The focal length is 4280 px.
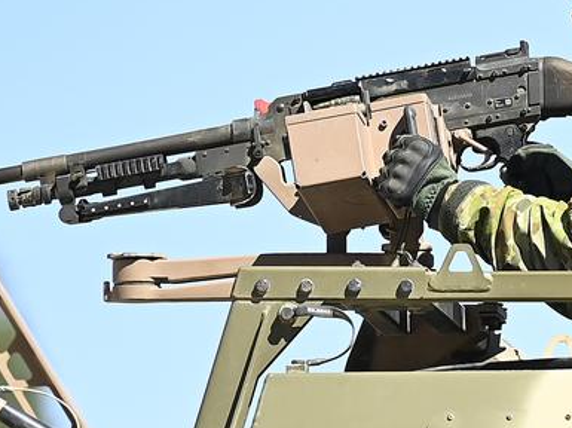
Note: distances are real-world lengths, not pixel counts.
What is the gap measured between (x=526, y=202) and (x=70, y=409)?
157 cm

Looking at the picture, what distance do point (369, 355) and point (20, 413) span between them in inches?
75.1

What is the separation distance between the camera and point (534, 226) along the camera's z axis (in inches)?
415

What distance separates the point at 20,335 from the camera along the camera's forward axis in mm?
13305

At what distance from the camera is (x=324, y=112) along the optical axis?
11883mm

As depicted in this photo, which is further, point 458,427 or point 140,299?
point 140,299

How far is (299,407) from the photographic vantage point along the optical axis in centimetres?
974

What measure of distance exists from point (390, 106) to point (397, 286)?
2023 mm

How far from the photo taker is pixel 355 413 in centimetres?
969

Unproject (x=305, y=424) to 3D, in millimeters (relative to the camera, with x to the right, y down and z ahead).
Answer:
(44, 477, 9704)

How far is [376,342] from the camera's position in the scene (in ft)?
39.7

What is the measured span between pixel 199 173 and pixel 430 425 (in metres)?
4.10

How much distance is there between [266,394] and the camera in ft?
32.1

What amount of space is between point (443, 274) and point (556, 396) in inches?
17.1

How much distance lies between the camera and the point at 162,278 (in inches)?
468

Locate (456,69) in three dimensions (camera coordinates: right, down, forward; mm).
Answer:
(532, -451, 13328)

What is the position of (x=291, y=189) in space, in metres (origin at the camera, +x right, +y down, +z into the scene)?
(0.02, -0.07, 12.29)

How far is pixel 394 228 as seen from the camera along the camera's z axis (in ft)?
39.5

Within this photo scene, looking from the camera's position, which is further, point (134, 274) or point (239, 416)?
point (134, 274)

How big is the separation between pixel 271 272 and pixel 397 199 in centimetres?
104

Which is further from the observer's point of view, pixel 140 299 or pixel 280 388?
pixel 140 299
